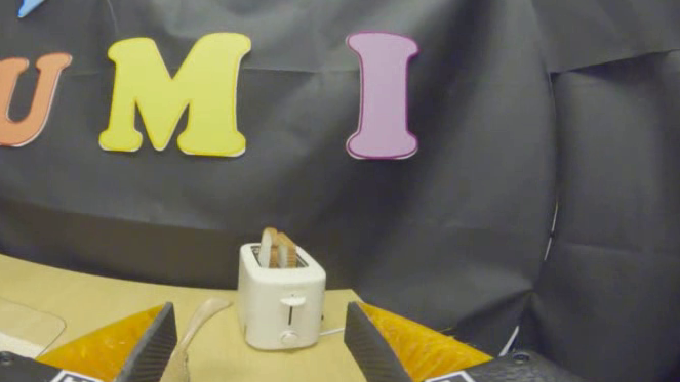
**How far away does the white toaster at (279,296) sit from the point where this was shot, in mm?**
462 mm

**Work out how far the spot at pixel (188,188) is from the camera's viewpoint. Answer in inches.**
25.9 in

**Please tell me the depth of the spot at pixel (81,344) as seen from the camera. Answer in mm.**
77 mm

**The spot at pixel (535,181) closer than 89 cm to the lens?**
yes

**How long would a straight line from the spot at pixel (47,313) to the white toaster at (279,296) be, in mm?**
451 mm

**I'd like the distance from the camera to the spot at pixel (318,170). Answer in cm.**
68.7 cm

